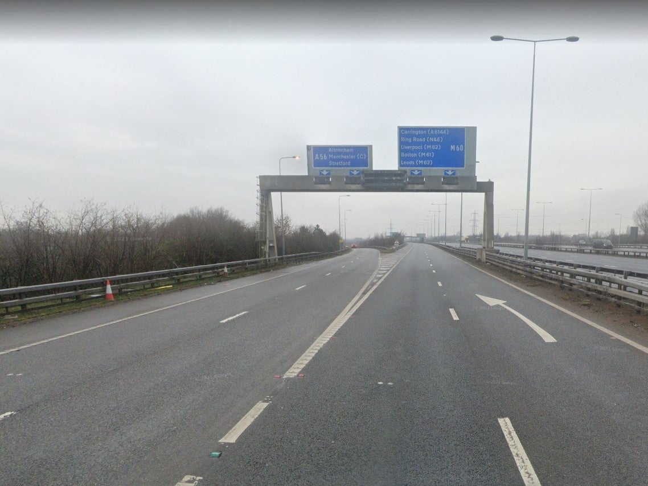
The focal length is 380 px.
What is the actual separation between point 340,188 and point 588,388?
78.5ft

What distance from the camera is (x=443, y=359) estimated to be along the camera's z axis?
668 cm

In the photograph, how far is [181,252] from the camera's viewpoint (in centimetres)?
2722

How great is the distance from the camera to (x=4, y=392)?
5.41 m

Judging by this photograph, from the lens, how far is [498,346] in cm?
742

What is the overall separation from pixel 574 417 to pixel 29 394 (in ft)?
23.2

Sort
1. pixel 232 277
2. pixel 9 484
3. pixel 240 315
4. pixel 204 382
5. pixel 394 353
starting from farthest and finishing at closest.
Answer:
pixel 232 277
pixel 240 315
pixel 394 353
pixel 204 382
pixel 9 484

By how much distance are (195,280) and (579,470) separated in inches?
842

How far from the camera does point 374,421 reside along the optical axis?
4340 millimetres

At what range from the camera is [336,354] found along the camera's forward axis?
23.1 feet

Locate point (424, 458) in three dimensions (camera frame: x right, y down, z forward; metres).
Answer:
(0.95, 2.03, 3.58)

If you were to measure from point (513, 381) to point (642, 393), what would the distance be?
1.53 m

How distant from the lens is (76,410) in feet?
15.7

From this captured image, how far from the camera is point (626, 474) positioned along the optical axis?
3.32 metres

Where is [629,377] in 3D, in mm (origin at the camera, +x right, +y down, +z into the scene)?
(4516, 1991, 5613)

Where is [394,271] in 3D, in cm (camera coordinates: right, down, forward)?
(503, 206, 2714)

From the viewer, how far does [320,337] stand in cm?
831

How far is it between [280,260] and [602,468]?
3734 centimetres

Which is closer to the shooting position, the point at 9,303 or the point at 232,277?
the point at 9,303

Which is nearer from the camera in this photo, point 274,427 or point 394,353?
point 274,427

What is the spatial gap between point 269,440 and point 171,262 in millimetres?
23317

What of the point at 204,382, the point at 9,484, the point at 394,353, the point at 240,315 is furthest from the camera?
the point at 240,315

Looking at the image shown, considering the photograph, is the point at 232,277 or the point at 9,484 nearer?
the point at 9,484
